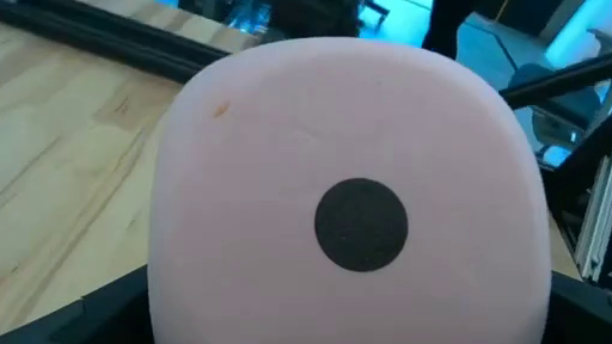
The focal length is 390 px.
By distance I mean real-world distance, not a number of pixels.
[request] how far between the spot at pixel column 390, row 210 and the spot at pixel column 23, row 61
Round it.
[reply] 46 centimetres
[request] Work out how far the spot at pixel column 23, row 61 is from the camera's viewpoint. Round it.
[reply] 39 centimetres
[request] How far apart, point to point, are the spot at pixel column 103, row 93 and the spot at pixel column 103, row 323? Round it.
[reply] 39 centimetres
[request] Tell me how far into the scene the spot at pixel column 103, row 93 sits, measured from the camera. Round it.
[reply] 39 centimetres
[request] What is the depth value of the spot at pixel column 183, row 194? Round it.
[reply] 6 centimetres
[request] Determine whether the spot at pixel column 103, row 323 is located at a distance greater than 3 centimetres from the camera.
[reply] yes
